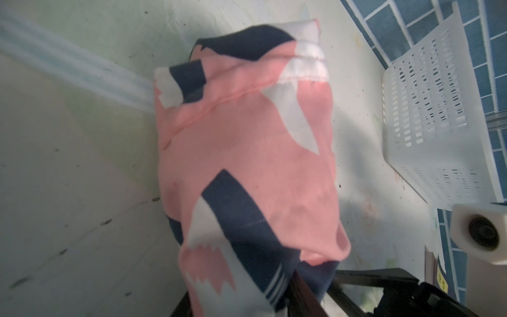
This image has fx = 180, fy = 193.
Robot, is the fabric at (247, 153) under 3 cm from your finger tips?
no
